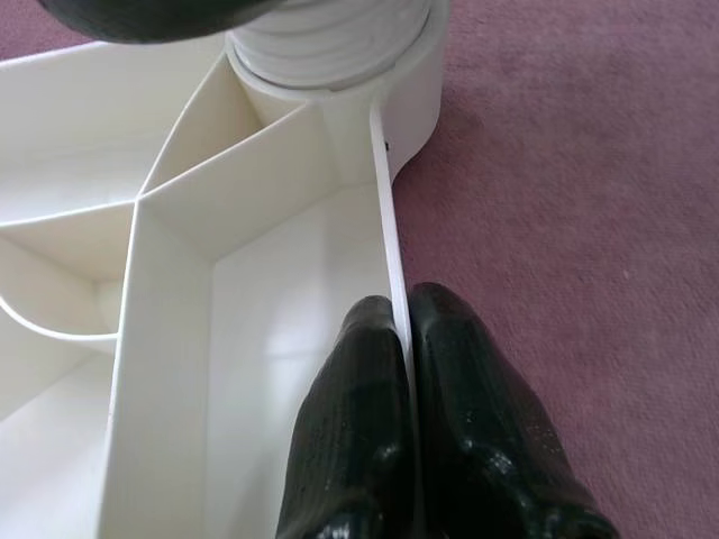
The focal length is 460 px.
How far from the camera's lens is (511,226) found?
0.438 feet

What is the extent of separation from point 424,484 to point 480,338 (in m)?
0.02

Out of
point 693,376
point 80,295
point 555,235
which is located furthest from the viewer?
point 80,295

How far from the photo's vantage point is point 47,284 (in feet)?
0.49

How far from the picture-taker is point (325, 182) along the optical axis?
151 millimetres

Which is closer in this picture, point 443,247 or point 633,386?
point 633,386

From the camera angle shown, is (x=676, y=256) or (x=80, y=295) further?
(x=80, y=295)

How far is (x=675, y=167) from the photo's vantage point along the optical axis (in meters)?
0.13

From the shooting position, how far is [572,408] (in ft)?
0.35

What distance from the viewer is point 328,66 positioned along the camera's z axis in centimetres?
11.8

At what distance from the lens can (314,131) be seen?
133mm

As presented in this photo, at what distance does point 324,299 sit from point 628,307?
8.3 cm

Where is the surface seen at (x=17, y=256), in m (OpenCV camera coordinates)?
(-0.111, -0.003, 0.146)

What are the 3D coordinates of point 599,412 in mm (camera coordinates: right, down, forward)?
(55, 34, 106)

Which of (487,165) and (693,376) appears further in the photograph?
(487,165)

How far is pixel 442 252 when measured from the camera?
13.5 centimetres

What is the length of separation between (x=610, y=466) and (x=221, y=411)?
101 millimetres

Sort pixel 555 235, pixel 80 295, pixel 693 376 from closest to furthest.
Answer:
pixel 693 376 < pixel 555 235 < pixel 80 295

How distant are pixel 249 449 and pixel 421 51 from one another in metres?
0.12

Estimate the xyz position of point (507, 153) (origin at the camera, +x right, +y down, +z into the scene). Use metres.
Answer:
(0.045, -0.036, 0.146)

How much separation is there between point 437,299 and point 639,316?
0.07 m

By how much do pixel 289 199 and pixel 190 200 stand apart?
3.1 cm

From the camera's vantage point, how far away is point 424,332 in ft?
0.24
